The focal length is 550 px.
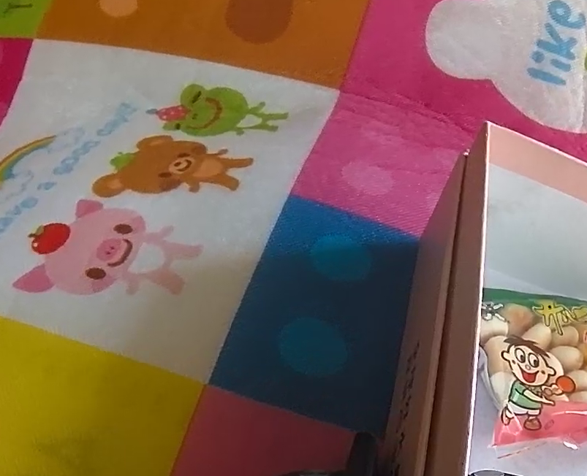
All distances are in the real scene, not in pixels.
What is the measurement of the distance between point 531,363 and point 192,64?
237mm

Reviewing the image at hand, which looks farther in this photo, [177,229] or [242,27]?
[242,27]

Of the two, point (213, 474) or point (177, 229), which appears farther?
point (177, 229)

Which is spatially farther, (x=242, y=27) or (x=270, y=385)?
(x=242, y=27)

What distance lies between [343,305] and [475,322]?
0.09m

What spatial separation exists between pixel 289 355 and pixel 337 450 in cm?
3.7

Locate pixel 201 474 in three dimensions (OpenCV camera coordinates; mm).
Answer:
(-29, 68, 149)

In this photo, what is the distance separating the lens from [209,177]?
244mm

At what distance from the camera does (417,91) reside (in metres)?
0.29

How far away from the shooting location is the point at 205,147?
267mm

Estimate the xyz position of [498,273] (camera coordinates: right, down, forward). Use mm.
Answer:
(79, 13, 201)

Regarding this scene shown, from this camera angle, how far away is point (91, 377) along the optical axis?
168mm

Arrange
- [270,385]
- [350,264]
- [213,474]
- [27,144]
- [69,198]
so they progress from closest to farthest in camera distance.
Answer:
[213,474], [270,385], [350,264], [69,198], [27,144]

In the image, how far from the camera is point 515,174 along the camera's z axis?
177 millimetres

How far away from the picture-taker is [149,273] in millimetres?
201

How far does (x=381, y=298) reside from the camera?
0.20m

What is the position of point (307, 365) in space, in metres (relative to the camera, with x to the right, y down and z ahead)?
(0.004, 0.042, 0.180)

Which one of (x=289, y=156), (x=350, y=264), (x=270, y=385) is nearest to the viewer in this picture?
(x=270, y=385)

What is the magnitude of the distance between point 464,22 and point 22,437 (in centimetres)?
28.6

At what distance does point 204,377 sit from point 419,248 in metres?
0.10

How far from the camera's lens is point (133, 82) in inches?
11.91

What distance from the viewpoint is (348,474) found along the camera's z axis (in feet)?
0.33
